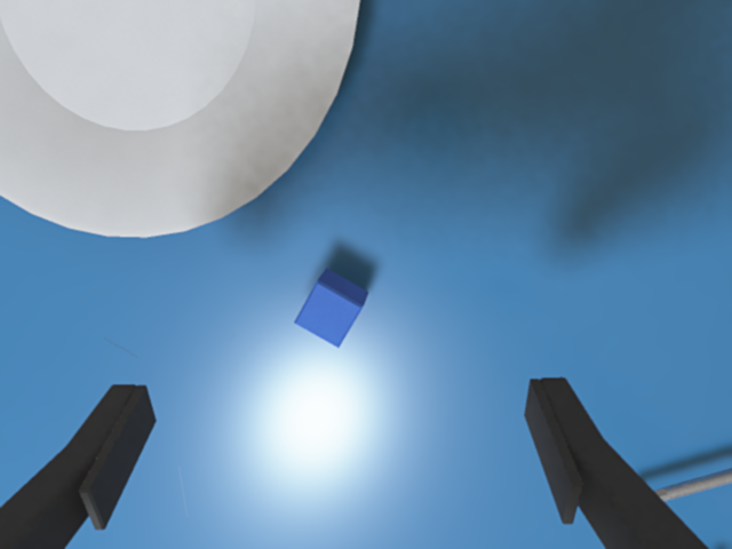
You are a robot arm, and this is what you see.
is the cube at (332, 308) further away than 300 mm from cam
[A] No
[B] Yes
A
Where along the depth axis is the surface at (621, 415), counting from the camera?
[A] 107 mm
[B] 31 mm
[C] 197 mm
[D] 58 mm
C
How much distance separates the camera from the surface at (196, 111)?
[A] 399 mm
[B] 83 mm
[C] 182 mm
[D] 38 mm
C
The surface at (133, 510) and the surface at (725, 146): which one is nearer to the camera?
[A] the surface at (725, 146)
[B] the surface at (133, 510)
A
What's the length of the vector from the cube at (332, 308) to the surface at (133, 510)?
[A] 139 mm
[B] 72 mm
A
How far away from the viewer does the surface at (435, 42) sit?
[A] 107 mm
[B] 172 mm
B
